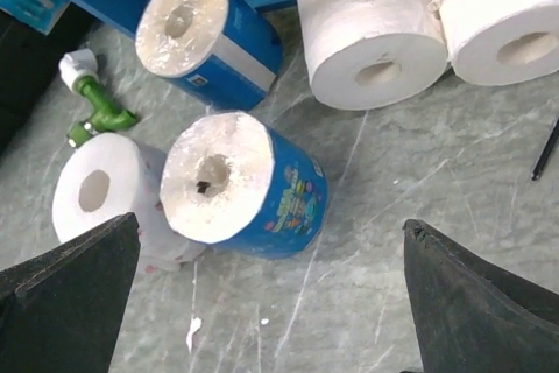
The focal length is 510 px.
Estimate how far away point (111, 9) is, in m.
0.61
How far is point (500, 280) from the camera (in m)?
0.10
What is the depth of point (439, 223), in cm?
40.5
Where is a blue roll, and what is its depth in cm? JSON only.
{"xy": [210, 49], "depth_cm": 44.3}
